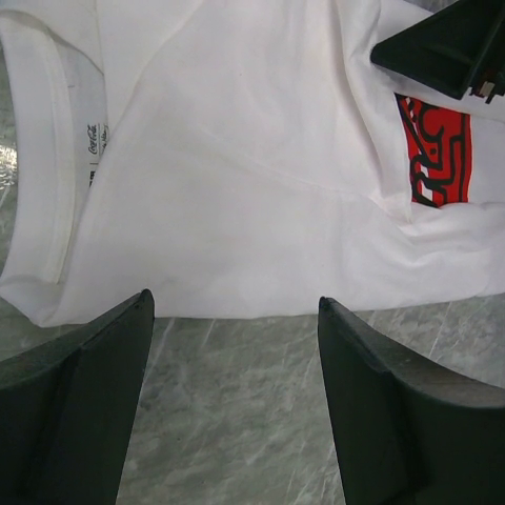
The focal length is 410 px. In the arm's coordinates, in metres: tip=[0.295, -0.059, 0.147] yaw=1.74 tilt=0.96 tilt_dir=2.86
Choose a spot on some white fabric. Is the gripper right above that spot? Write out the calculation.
White fabric: at (248, 195)
Spot straight below the gripper: (135, 273)
Offset right in the image ≈ 0.082 m
Offset up in the image ≈ 0.053 m
Image right, in the arm's axes = (cos(yaw), sin(yaw)) = (cos(1.74), sin(1.74)) = (-0.168, 0.986)
Image up, in the arm's axes = (-sin(yaw), cos(yaw)) = (-0.986, -0.168)
Move = offset right * image right + offset up * image up = 0.082 * (-0.168, 0.986) + 0.053 * (-0.986, -0.168) = (-0.066, 0.072) m
New position = tip + move = (0.295, -0.059) + (-0.066, 0.072) = (0.229, 0.013) m
Length of the move = sqrt((-0.066)^2 + 0.072^2) = 0.098 m
Lined up (within 0.02 m)? 0.098 >= 0.02, so no
